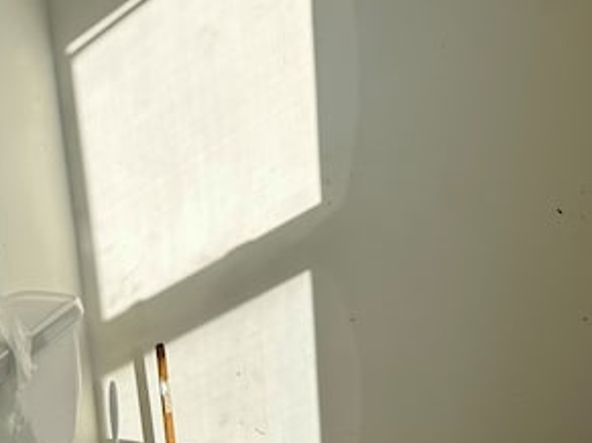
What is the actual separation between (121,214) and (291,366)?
0.52 metres

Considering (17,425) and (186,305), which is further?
(186,305)

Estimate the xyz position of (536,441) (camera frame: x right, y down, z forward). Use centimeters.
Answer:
(49, 45, 206)

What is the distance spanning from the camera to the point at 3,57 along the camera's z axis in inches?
77.0

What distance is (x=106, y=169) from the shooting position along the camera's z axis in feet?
7.12

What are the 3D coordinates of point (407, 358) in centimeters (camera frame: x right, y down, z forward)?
(23, 29, 209)

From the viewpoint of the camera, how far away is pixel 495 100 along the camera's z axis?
1854 millimetres

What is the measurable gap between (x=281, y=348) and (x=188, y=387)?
10.5 inches

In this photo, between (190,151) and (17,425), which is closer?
(17,425)

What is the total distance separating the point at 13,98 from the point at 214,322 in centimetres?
67

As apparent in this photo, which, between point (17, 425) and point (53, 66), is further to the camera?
point (53, 66)

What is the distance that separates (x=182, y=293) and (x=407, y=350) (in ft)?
1.70

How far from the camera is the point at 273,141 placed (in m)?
2.02

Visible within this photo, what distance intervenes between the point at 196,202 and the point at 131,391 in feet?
1.71

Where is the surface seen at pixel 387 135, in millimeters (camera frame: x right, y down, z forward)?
(182, -174, 1942)

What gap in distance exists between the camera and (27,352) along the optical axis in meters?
1.77

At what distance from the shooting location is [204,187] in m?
2.10

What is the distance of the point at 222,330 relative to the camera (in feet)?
7.20

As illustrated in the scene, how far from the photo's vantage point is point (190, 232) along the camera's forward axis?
215 centimetres

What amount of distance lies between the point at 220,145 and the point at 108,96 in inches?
11.1

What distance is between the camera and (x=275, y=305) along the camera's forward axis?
7.01ft
